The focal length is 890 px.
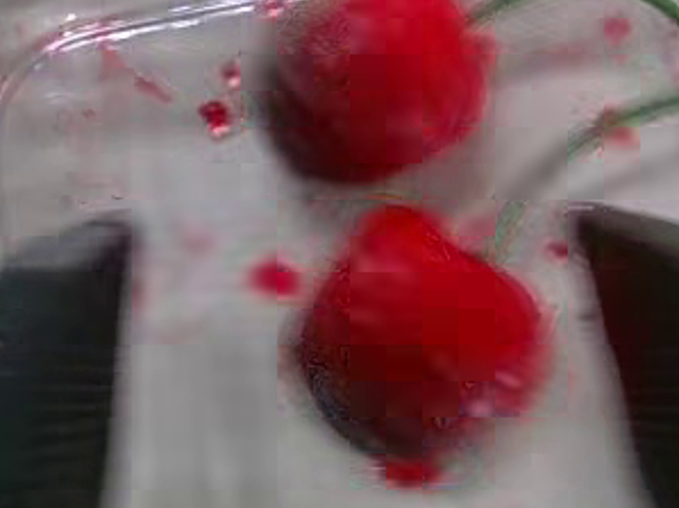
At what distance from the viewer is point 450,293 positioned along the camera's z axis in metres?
0.11

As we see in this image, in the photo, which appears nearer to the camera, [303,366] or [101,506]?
[101,506]

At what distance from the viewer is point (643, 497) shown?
9.2 cm

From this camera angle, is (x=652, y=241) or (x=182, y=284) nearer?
(x=652, y=241)

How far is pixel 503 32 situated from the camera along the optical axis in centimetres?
12.6

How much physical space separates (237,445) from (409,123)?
5.1 centimetres

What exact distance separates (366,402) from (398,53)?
0.146 ft

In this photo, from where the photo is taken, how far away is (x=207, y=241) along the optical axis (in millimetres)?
126

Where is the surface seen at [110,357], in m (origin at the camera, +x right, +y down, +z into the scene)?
(-0.027, 0.012, 0.104)

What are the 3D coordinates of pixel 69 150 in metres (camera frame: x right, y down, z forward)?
(-0.039, -0.015, 0.125)

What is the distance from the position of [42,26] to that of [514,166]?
0.07 meters

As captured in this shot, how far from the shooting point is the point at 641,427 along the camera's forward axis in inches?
3.63

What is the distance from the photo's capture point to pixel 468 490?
0.13 meters

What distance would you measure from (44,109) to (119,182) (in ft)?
0.05

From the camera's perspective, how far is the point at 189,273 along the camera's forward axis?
126mm

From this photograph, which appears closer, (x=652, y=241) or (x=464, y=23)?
(x=652, y=241)

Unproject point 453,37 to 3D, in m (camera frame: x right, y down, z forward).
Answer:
(0.015, -0.029, 0.117)

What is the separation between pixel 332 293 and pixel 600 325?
0.03 metres

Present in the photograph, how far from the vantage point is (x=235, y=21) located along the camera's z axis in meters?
0.12

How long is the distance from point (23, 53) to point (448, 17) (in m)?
0.06

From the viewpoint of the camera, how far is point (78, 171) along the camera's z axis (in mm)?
126
